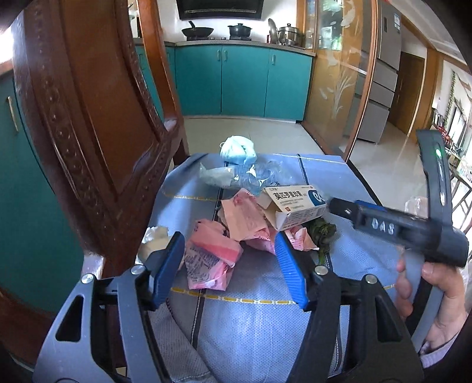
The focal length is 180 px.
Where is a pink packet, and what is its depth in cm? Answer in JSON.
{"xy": [244, 218], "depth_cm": 19.8}
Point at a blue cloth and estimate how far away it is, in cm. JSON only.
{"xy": [244, 331], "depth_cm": 14.7}
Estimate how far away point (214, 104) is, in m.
1.56
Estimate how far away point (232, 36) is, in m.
1.28
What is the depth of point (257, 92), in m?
1.48
